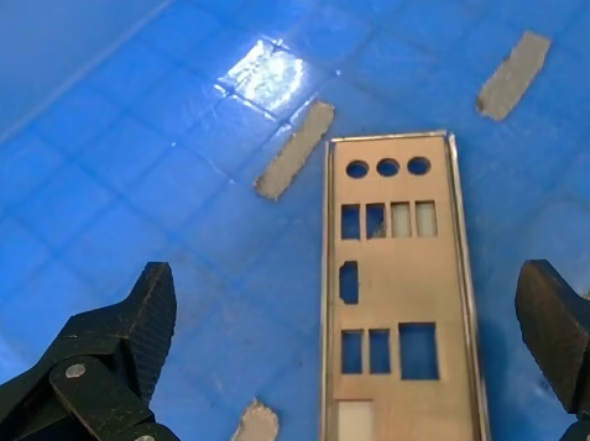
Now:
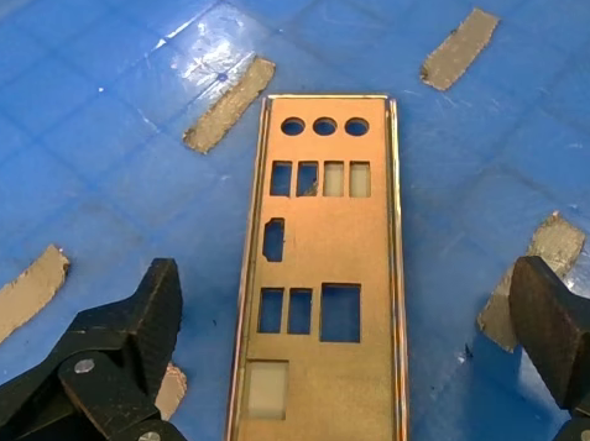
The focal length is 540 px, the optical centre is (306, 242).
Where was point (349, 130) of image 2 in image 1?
[411, 169]
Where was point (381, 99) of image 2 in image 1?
[440, 136]
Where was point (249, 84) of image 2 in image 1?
[311, 129]
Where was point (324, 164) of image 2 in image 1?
[391, 206]
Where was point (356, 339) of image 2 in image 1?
[436, 376]
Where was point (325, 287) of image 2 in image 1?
[402, 326]
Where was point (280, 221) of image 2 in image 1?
[353, 264]
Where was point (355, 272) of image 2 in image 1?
[429, 311]
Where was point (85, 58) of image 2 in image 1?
[156, 114]
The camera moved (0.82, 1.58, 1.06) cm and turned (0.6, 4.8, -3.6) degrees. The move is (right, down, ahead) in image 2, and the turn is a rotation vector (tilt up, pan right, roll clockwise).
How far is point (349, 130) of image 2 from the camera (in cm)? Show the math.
Match in image 1: (411, 169)
Lens distortion: small
With the camera's turn undone = (411, 169) rotated by (-0.6, -4.8, 3.6) degrees = (369, 181)
Disparity in y = 181 - 130 = 51 px
Pixels from centre = 181 - 242 = -61 px
Depth = (focal length * move down - pixels from centre * move ahead) / disparity = (540 * 1.58 - (-61) * 1.06) / 51 = (853.2 - (-64.66)) / 51 = 917.86 / 51 = 18.0 cm
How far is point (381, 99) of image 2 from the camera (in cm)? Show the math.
Match in image 1: (440, 136)
Lens distortion: small
With the camera's turn undone = (440, 136) rotated by (-0.6, -4.8, 3.6) degrees = (399, 151)
Disparity in y = 151 - 99 = 52 px
Pixels from centre = 151 - 242 = -91 px
Depth = (focal length * move down - pixels from centre * move ahead) / disparity = (540 * 1.58 - (-91) * 1.06) / 52 = (853.2 - (-96.46)) / 52 = 949.66 / 52 = 18.3 cm
